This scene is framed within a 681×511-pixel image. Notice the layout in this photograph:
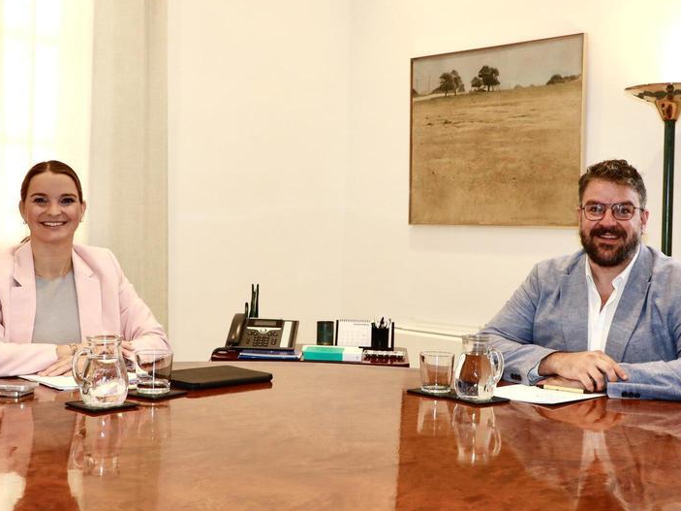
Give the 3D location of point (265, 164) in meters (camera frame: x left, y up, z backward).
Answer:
(0.43, 0.52, -5.51)

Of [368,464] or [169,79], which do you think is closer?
[368,464]

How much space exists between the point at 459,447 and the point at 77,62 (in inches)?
136

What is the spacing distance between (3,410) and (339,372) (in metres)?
0.96

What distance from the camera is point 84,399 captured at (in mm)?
1940

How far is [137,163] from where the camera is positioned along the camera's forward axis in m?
4.72

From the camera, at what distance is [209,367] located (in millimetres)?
2484

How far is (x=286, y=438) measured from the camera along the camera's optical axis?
1712mm

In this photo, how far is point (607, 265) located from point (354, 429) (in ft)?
4.17

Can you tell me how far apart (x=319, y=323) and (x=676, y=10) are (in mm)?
2359

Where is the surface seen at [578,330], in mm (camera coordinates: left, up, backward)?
(-682, -215, -2743)

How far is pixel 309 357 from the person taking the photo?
2.89m

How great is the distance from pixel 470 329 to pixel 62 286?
2.64 metres

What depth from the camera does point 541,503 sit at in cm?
131

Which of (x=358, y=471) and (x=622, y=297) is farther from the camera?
(x=622, y=297)

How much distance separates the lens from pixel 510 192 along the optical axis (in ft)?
16.2

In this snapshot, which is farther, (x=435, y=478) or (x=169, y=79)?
(x=169, y=79)

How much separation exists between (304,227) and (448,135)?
3.45 feet

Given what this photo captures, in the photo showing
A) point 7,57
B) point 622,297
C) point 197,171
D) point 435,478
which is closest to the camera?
point 435,478

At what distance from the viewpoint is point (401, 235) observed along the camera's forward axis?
556cm

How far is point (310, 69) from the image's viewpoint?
18.7ft

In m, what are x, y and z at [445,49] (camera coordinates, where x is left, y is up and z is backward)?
(-0.57, 1.13, -5.31)

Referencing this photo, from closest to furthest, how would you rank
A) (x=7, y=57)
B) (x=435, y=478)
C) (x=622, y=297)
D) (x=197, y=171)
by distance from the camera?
(x=435, y=478) → (x=622, y=297) → (x=7, y=57) → (x=197, y=171)
